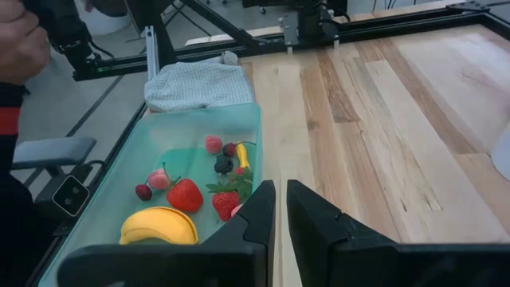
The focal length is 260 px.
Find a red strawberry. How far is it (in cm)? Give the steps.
Location: (185, 198)
Opposite edges: (174, 185), (198, 209)
Span in the image = √((198 − 174)² + (209 − 185)²) = 34 px
Real span ≈ 4.2 cm
Distance = focal length × real span ÷ span in the image = 260 × 4.2 ÷ 34 = 32.1 cm
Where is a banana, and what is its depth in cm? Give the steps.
Location: (160, 222)
Opposite edges: (123, 225), (194, 225)
Span in the image = 194 − 123 = 71 px
Real span ≈ 8.2 cm
Distance = focal length × real span ÷ span in the image = 260 × 8.2 ÷ 71 = 30.0 cm
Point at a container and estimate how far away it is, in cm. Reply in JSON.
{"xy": [167, 138], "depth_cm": 41.8}
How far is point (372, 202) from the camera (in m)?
0.301
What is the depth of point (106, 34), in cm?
361.1
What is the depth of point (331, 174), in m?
0.340
